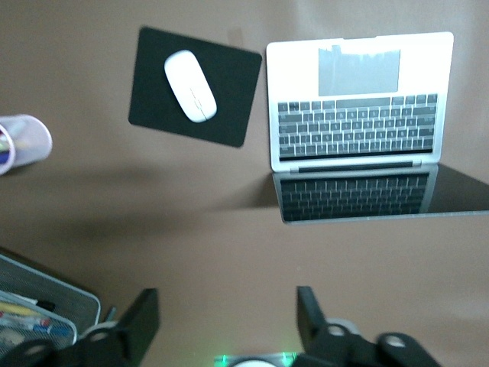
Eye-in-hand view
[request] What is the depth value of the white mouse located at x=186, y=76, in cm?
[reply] 47.4
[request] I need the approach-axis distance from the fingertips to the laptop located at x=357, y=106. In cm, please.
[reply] 35.1
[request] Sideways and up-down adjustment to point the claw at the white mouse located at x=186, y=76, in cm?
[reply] 8.8 left, 21.1 up
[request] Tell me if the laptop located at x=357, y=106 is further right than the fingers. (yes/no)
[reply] yes
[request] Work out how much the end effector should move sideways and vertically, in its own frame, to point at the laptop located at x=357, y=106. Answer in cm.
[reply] 19.6 right, 16.8 up
